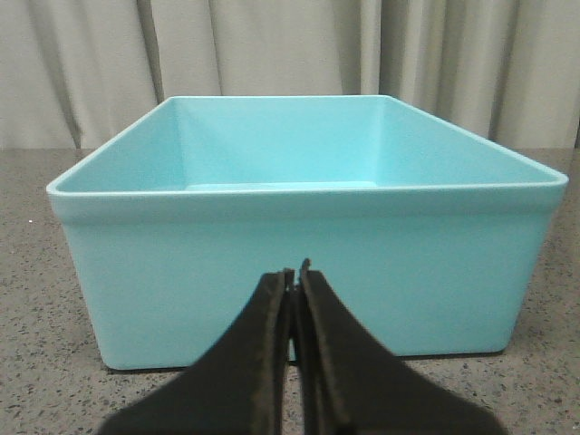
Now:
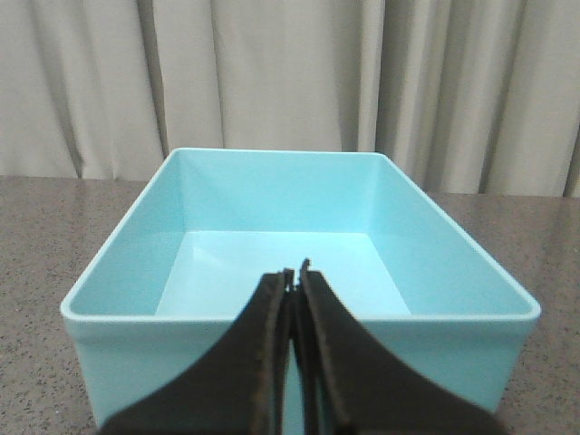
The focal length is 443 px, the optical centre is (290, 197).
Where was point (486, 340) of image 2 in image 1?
[509, 212]
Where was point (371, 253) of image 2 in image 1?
hidden
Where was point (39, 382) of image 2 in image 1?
[35, 309]
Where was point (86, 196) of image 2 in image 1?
hidden
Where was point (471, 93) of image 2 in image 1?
[475, 43]
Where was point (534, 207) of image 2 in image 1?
[545, 156]
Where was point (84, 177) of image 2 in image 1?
[83, 147]
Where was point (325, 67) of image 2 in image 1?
[324, 20]
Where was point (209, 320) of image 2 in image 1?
[208, 193]
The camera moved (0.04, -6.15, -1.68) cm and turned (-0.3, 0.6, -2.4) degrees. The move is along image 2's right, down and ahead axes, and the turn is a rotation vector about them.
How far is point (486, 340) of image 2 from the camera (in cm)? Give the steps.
In image 1: (509, 212)
Lens distortion: small
With the camera's turn undone = (509, 212) rotated by (0.3, -0.6, 2.4) degrees = (502, 219)
Shift in y = 219 - 340 = -121 px
Pixels from centre = 219 - 197 = 22 px
Depth = (focal length * move down - pixels from centre * move ahead) / shift = (443 * (-6.15) - 22 * (-1.68)) / (-121) = (-2724.45 - (-36.96)) / (-121) = -2687.49 / (-121) = 22.2 cm
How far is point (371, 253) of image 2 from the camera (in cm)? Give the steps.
In image 1: hidden, so can't triangulate
Depth by eye: about 49.1 cm
